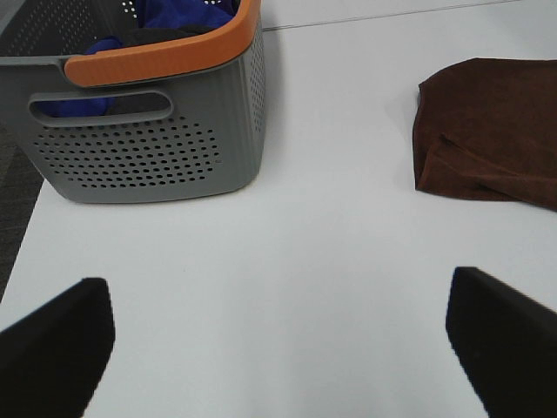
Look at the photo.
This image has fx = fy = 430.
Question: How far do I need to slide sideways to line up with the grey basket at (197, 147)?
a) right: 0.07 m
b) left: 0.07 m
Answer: b

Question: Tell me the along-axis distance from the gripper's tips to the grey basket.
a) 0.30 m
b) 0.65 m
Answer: a

